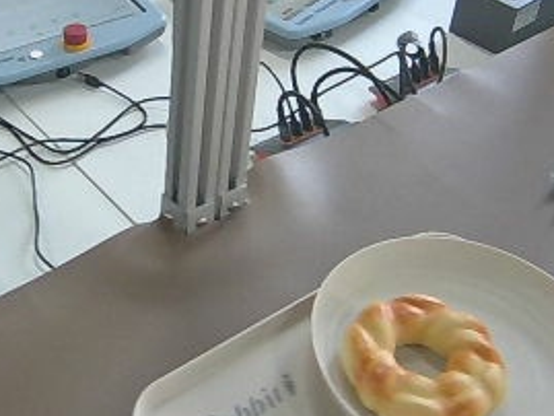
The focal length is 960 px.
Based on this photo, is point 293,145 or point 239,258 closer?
point 239,258

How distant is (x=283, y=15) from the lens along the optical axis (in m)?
1.167

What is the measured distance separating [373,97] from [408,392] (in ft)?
1.644

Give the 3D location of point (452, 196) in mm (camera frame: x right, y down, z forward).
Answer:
(143, -11, 829)

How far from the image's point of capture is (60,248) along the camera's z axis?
0.880 meters

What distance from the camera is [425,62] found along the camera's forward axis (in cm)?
108.2

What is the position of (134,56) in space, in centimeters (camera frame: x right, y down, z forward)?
(-16.7, -17.9, 112.1)

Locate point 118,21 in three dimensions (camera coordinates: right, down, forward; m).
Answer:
(-0.186, -0.220, 1.112)

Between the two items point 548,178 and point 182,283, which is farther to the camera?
point 548,178

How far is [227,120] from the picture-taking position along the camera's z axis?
0.714 meters

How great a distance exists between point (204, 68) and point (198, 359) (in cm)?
19.8

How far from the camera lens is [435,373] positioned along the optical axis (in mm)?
677

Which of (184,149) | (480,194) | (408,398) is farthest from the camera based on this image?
(480,194)

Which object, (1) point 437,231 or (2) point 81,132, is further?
(2) point 81,132

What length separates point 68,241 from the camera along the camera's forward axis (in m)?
0.888

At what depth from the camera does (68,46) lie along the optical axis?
1056mm

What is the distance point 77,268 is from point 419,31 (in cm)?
64.2

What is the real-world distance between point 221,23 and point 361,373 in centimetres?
24.9

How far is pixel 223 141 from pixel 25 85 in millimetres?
423

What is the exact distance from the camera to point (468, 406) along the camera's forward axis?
0.636m

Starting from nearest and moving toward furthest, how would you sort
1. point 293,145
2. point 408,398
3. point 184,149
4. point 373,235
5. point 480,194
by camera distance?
point 408,398 < point 184,149 < point 373,235 < point 480,194 < point 293,145

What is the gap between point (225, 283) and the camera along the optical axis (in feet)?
2.381

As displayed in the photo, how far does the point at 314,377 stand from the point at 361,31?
62.2 centimetres
